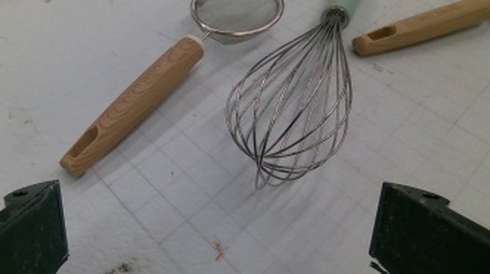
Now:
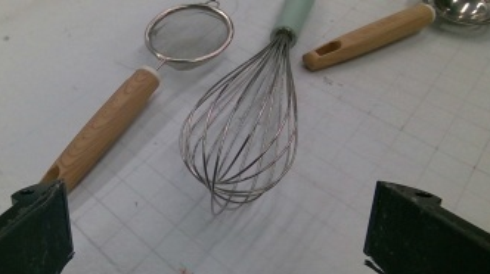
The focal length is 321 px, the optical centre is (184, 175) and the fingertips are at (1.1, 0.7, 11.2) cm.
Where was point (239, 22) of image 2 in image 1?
[288, 2]
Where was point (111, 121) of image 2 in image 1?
[153, 87]
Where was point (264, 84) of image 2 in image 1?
[311, 65]
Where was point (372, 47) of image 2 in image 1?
[427, 37]
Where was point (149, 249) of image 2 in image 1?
[183, 219]
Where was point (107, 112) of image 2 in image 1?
[149, 78]
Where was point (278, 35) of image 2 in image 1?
[330, 16]
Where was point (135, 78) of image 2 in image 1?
[179, 46]
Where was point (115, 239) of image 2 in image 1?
[149, 206]
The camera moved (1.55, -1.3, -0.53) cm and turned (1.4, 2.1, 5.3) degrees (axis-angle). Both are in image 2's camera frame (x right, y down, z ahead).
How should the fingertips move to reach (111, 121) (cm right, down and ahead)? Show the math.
In image 1: (153, 87)
Lens distortion: small
With the camera's turn undone = (153, 87) rotated by (-1.4, -2.1, -5.3) degrees = (134, 99)
Parallax in x = 134 - 111 = 23 px
Pixels from centre = 134 - 184 = -50 px
Depth = (focal length * move right - pixels from centre * move ahead) / parallax = (321 * 1.55 - (-50) * (-0.53)) / 23 = (497.55 - 26.5) / 23 = 471.05 / 23 = 20.5 cm
Right of the camera = (x - centre x) * depth / focal length = (111 - 184) * 20.5 / 321 = -4.7 cm
Down from the camera = (y - centre y) * depth / focal length = (121 - 175) * 20.5 / 321 = -3.4 cm
Offset = (right, down, depth) - fingertips = (-4.7, -3.4, 20.5) - (1.1, 0.7, 11.2) = (-5.8, -4.1, 9.3) cm
Between the fingers? no
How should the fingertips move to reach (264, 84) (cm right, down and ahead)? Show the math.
In image 1: (311, 65)
Lens distortion: small
With the camera's turn undone = (311, 65) rotated by (-1.4, -2.1, -5.3) degrees = (287, 65)
Parallax in x = 287 - 264 = 23 px
Pixels from centre = 287 - 184 = 103 px
Depth = (focal length * move right - pixels from centre * move ahead) / parallax = (321 * 1.55 - 103 * (-0.53)) / 23 = (497.55 - (-54.59)) / 23 = 552.14 / 23 = 24.0 cm
Right of the camera = (x - centre x) * depth / focal length = (264 - 184) * 24.0 / 321 = 6.0 cm
Down from the camera = (y - centre y) * depth / focal length = (84 - 175) * 24.0 / 321 = -6.8 cm
Offset = (right, down, depth) - fingertips = (6.0, -6.8, 24.0) - (1.1, 0.7, 11.2) = (4.9, -7.5, 12.8) cm
Between the fingers? no
